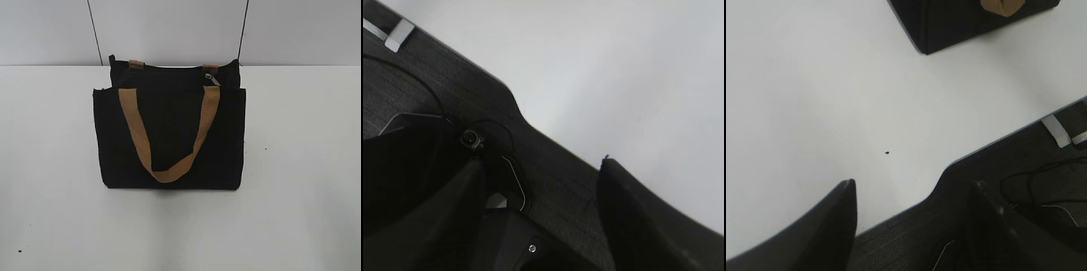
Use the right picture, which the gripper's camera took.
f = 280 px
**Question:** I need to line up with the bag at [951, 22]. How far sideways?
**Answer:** 55 mm right or so.

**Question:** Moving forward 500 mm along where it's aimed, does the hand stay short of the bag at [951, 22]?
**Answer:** No.

